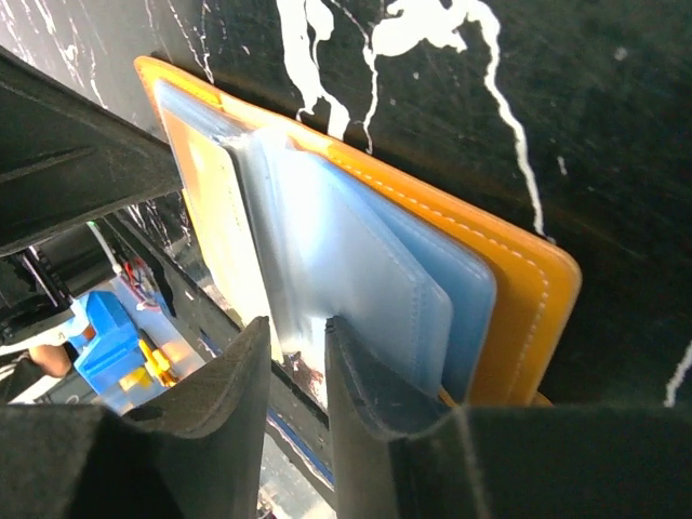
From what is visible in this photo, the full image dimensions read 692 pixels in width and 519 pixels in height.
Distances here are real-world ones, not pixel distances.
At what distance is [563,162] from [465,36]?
0.079ft

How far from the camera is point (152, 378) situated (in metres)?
0.774

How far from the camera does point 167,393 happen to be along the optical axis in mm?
82

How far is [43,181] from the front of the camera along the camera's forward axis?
0.151 m

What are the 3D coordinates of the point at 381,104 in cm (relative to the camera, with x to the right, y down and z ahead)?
(0.7, -3.0, 9.3)

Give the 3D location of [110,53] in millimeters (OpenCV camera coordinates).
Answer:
(-97, -86, 186)

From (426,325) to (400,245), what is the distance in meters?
0.018

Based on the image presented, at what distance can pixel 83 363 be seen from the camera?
0.745m

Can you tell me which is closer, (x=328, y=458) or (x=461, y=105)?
(x=461, y=105)

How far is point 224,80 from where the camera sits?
0.131m

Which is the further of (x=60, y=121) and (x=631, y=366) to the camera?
(x=60, y=121)

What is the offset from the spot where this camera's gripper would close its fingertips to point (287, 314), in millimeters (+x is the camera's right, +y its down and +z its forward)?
(-5, -2, 15)

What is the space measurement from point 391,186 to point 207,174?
0.245 feet

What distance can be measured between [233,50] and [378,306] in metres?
0.076

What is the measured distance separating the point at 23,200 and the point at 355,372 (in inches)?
5.20

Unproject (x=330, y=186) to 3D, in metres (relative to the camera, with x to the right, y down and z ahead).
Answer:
(-0.004, -0.017, 0.107)

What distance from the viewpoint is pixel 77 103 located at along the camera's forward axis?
146mm

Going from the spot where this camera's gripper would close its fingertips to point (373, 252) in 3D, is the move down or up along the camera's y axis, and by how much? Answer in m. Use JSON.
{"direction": "up", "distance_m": 0.022}

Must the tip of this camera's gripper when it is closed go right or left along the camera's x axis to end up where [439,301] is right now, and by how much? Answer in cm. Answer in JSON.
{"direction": "right", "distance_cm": 3.4}

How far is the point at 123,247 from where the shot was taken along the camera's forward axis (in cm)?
40.9

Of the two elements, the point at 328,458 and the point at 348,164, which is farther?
the point at 328,458

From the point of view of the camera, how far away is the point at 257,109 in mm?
118

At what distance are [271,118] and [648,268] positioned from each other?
8.4 cm

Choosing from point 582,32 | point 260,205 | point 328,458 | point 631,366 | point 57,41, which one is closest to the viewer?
point 582,32

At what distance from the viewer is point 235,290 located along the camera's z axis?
185mm

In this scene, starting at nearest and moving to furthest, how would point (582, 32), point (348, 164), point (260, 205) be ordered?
point (582, 32), point (348, 164), point (260, 205)

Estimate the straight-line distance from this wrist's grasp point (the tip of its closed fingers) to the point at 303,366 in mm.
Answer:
71
